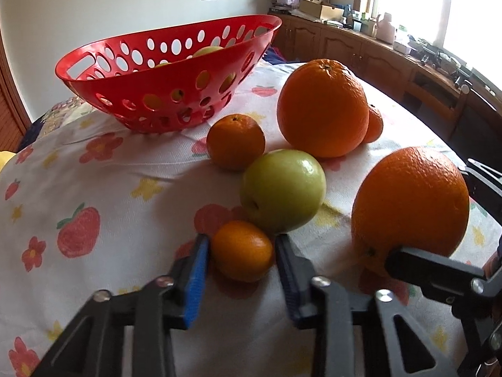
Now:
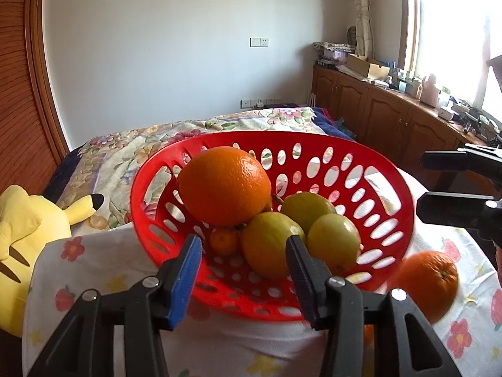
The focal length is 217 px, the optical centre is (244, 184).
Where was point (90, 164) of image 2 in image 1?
[52, 125]
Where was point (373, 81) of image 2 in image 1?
[326, 21]
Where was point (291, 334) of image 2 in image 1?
[179, 158]
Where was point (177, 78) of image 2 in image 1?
hidden
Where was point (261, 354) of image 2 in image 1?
[146, 178]
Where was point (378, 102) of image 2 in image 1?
[331, 40]
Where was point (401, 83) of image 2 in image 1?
[356, 23]
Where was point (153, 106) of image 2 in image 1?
hidden
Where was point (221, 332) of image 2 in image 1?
[118, 164]
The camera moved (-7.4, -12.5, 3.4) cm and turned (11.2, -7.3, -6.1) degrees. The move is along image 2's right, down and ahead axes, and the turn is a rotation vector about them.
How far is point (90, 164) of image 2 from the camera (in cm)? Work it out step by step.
Same point in image 1: (52, 125)
Lens distortion: too large to triangulate
Depth by eye ≈ 79.5 cm
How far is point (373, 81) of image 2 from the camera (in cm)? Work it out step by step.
Same point in image 1: (326, 21)
Lens distortion: too large to triangulate
Depth by eye ≈ 125.8 cm
